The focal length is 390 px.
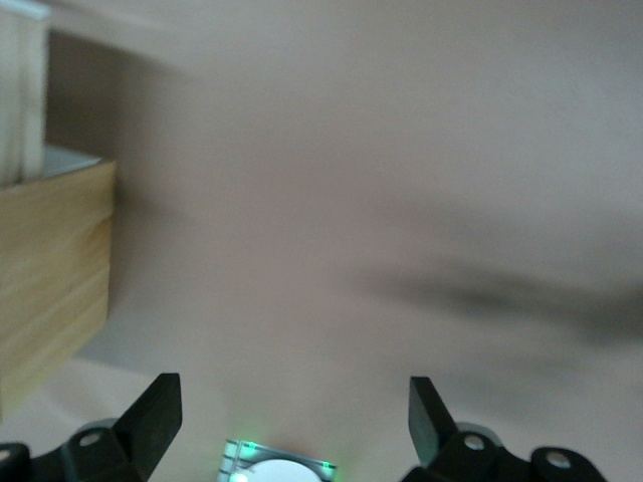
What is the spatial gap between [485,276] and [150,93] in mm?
496

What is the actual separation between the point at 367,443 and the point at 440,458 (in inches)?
24.09

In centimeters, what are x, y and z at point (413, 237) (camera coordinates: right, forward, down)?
(11.9, 51.9, -0.7)

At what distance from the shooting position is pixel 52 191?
0.40m

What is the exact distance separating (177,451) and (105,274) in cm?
35.4

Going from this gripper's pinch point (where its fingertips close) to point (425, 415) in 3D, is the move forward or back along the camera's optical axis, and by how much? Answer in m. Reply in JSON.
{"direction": "back", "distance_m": 0.039}

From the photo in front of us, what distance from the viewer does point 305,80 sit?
457 millimetres

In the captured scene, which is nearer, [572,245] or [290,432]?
[572,245]

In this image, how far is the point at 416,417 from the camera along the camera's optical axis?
0.473ft

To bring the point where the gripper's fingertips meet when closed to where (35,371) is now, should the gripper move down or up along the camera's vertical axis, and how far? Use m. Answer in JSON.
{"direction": "down", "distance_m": 0.089}

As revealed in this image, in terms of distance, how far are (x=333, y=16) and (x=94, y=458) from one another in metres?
0.46

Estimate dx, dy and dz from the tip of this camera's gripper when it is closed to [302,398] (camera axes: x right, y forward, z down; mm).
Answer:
(-23, 461, 191)

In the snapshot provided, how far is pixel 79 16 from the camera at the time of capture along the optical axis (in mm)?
445

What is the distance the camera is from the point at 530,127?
18.21 inches

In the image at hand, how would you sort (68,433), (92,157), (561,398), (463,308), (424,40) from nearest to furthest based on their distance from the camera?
(424,40)
(92,157)
(463,308)
(561,398)
(68,433)

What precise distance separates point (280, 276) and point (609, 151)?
17.53 inches

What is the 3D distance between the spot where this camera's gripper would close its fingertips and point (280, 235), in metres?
0.37

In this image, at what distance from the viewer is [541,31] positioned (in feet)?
1.40

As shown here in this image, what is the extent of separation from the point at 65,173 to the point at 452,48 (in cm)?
45.4

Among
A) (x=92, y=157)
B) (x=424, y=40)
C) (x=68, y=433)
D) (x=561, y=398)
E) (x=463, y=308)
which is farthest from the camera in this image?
(x=68, y=433)

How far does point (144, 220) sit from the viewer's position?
0.53 m

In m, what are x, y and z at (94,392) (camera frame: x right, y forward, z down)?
(-0.384, 0.645, 0.251)

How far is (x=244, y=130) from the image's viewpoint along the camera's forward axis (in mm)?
481

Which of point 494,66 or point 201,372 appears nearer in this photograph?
point 494,66

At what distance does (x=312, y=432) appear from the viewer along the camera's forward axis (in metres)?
0.65

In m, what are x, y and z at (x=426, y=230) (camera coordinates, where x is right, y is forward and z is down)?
(0.136, 0.515, -0.016)

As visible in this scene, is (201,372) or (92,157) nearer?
(92,157)
